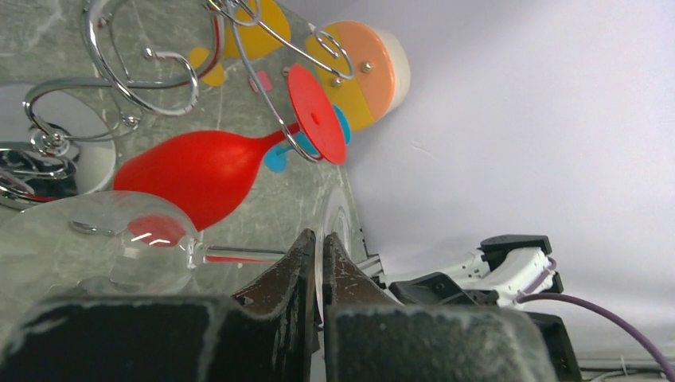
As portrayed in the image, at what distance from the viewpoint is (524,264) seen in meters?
0.51

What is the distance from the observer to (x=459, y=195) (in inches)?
33.65

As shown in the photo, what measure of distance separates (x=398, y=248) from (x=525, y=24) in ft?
2.02

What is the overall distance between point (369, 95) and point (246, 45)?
0.28 m

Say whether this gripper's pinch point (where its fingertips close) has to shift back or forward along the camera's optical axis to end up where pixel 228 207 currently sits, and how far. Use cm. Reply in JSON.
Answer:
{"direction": "forward", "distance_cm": 12.0}

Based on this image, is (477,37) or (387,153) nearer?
(477,37)

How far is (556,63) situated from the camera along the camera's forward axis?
0.74 metres

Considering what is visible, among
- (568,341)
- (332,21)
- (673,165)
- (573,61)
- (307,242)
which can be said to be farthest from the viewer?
(332,21)

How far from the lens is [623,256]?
2.311ft

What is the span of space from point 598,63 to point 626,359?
60.4 cm

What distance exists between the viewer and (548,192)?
757mm

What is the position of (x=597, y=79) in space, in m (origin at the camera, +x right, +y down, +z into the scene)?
(0.540, -0.236, 0.703)

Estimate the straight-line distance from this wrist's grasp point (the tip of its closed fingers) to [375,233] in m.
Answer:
0.84

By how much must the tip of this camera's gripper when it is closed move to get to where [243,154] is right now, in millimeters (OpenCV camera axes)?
(-63, -46, 106)

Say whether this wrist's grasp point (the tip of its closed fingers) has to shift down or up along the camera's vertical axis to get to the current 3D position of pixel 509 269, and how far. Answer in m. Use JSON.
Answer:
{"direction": "down", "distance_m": 0.095}

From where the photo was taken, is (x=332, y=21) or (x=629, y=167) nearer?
(x=629, y=167)

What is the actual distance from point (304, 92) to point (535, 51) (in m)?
0.74

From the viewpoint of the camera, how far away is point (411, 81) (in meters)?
0.90

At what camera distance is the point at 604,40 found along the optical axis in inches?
27.31

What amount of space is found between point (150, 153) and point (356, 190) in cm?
76.5

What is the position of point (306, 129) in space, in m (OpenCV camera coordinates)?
(-0.019, -0.040, 0.215)

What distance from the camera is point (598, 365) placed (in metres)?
0.70

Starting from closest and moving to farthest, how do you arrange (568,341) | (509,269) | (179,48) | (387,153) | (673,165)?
(568,341), (509,269), (179,48), (673,165), (387,153)

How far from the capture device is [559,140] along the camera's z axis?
0.74 meters

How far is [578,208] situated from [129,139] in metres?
0.85

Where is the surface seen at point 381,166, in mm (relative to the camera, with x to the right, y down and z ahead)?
(125, -74, 957)
